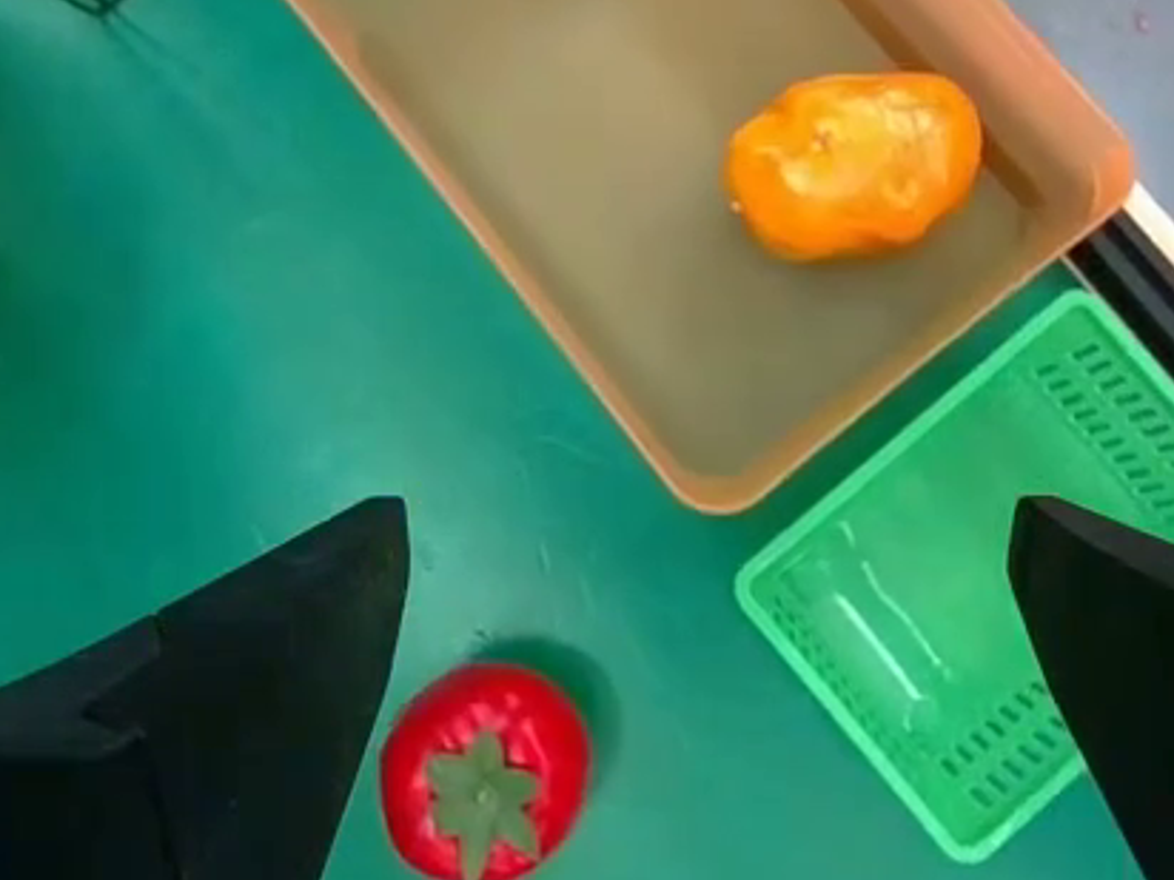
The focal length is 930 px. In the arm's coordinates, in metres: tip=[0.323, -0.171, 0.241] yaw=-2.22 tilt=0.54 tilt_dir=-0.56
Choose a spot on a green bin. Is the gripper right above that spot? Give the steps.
Green bin: at (930, 568)
Spot straight below the gripper: (706, 554)
Offset right in the image: about 0.083 m
Offset up in the image: about -0.005 m
Image right, in the arm's axes = (cos(yaw), sin(yaw)) = (cos(-2.22), sin(-2.22)) = (-0.605, -0.797)
Image up, in the arm's axes = (-sin(yaw), cos(yaw)) = (0.797, -0.605)
Move = offset right * image right + offset up * image up = 0.083 * (-0.605, -0.797) + (-0.005) * (0.797, -0.605) = (-0.054, -0.063) m
New position = tip + move = (0.323, -0.171) + (-0.054, -0.063) = (0.269, -0.234) m
Distance to move = sqrt((-0.054)^2 + (-0.063)^2) = 0.083 m
Lined up (within 0.02 m)? 0.083 >= 0.02, so no
